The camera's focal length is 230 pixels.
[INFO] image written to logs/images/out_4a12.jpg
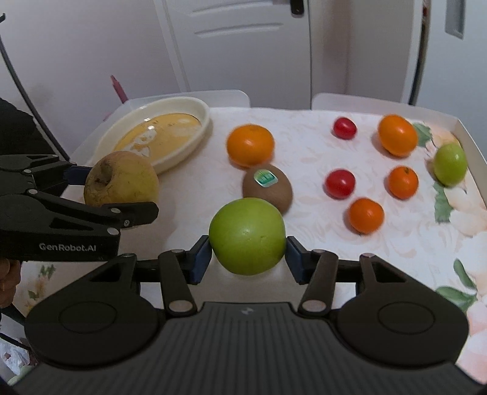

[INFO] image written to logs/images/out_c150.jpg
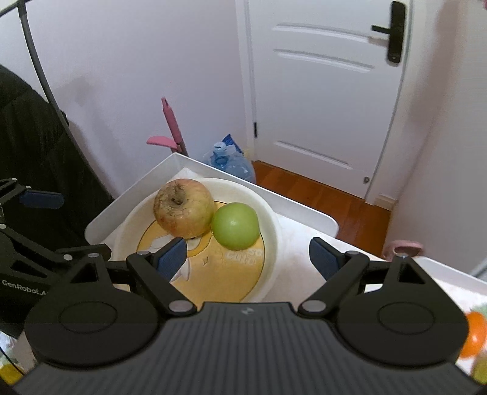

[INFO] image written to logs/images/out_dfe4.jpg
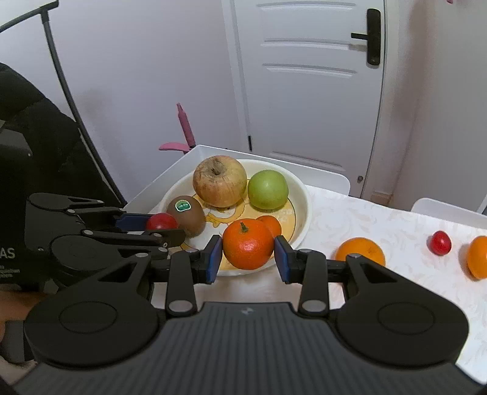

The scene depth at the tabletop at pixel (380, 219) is 10.7 inches.
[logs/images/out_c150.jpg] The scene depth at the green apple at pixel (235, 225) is 9.3 inches.
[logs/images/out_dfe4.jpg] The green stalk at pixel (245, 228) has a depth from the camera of 5.4 inches.
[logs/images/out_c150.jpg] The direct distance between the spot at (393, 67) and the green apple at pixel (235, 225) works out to 36.8 inches.
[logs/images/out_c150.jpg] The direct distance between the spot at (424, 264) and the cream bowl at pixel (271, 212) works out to 7.9 inches.
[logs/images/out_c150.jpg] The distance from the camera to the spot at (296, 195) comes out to 52.1 inches.
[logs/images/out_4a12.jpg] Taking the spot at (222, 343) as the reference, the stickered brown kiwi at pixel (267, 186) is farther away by 6.4 inches.
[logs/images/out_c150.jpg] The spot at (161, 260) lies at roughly 3.8 inches from the camera.
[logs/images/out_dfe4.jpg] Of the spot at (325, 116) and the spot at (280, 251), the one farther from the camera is the spot at (325, 116).
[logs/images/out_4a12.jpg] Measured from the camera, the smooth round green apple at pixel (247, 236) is 4.7 inches away.
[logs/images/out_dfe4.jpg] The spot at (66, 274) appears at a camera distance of 3.3 inches.
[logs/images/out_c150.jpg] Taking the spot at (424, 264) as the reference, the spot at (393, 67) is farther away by 19.4 inches.
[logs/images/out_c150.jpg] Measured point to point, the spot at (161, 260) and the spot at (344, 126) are 44.0 inches apart.
